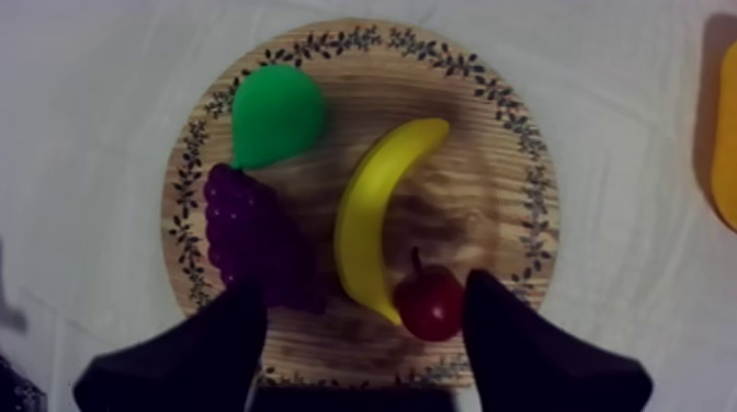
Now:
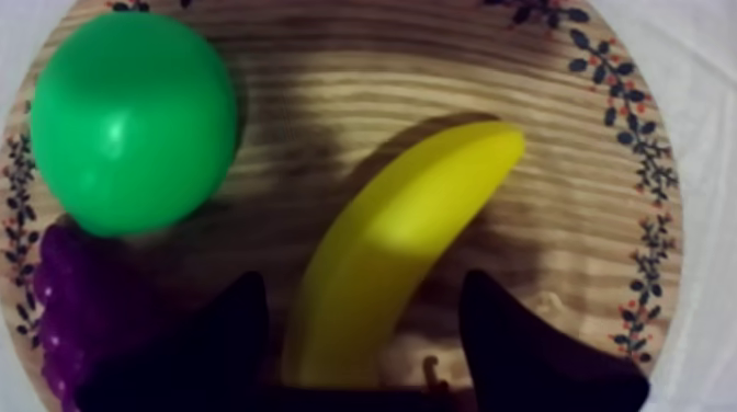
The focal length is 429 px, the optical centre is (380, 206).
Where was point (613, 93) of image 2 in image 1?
[499, 104]
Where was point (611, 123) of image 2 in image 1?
[499, 118]
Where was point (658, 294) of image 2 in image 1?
[545, 212]
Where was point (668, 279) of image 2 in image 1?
[550, 204]
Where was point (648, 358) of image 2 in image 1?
[548, 256]
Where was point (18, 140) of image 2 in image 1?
[196, 123]
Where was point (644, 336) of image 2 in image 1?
[541, 240]
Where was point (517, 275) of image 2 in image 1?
[455, 199]
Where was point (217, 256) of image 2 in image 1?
[304, 185]
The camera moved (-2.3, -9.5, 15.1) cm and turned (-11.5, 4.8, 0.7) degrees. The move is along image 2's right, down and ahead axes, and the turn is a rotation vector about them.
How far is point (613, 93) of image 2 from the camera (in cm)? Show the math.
Same point in image 1: (499, 104)
Lens distortion: too large to triangulate
Depth ≈ 13.6 cm
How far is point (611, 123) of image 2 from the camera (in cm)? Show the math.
Same point in image 1: (499, 118)
Lens distortion: too large to triangulate
Depth ≈ 13.8 cm
